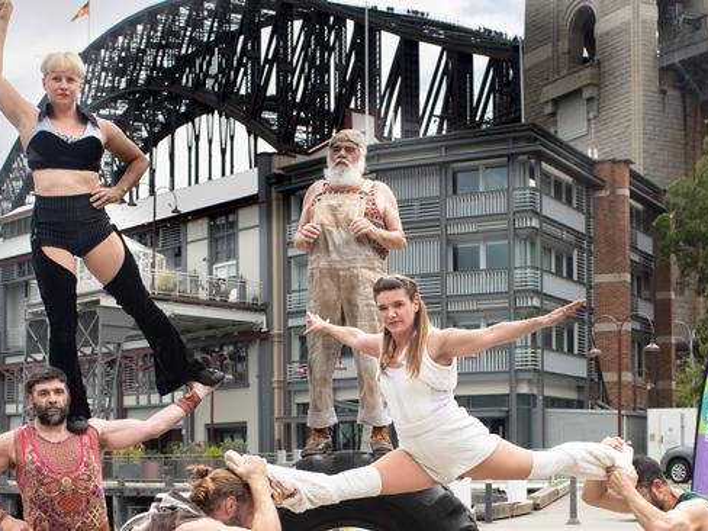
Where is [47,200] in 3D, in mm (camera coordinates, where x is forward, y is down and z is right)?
(6817, -350, -1663)

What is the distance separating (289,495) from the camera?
631cm

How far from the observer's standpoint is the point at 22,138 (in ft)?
22.6

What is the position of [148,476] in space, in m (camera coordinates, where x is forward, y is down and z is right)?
(31.08, 5.22, -5.07)

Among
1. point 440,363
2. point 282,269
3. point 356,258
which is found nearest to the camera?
point 440,363

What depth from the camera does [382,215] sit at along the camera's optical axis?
881 centimetres

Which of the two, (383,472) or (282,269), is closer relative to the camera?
(383,472)

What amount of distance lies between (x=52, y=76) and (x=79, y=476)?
7.05ft

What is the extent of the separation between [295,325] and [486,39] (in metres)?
19.8

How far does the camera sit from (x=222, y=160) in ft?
204

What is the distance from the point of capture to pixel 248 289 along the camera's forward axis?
162 ft

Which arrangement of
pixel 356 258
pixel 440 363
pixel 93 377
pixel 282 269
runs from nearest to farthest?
pixel 440 363 → pixel 356 258 → pixel 93 377 → pixel 282 269

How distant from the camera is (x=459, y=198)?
148ft

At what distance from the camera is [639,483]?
697 cm

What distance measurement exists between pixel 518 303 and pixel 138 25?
98.8 feet

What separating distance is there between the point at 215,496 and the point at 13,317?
51.6 meters

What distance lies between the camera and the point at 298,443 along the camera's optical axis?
47651 mm

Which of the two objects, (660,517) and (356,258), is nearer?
(660,517)

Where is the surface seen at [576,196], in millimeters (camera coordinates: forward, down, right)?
(48739, -2668, 8621)

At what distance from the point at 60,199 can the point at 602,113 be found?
168 ft

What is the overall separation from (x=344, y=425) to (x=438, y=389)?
38546mm

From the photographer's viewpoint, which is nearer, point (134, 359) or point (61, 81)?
point (61, 81)

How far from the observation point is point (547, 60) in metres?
60.7
